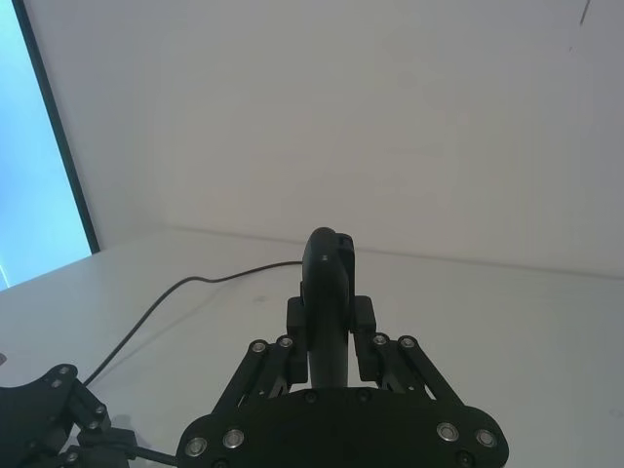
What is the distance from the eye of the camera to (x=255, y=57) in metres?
0.57

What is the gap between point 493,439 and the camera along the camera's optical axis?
9.7 centimetres

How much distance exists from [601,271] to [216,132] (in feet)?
2.00

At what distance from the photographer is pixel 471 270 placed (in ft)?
1.69

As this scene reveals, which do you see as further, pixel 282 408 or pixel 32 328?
pixel 32 328

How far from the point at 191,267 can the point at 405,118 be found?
0.39 metres

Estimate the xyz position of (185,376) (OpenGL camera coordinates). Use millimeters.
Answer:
(-132, -147, -393)

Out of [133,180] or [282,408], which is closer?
[282,408]

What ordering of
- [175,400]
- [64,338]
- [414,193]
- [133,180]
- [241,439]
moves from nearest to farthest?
[241,439]
[175,400]
[64,338]
[414,193]
[133,180]

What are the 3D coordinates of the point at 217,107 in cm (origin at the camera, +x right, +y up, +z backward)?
(-15.8, 20.8, -63.0)

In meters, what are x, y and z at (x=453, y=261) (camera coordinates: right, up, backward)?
(0.202, -0.040, -0.552)

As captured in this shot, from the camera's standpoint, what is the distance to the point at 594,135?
1.467 feet

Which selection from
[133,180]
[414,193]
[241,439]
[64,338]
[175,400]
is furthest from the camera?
[133,180]

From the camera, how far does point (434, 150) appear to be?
526mm

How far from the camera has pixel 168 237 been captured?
71.1 cm

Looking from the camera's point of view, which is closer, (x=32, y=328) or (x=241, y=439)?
(x=241, y=439)

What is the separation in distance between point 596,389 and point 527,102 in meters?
0.32

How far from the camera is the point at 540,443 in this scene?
0.28m

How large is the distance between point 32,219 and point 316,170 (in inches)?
34.02

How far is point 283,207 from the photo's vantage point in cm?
66.5

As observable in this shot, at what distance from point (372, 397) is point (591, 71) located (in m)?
0.48

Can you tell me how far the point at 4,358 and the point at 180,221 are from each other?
0.40m

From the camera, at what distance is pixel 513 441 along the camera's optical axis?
0.29m
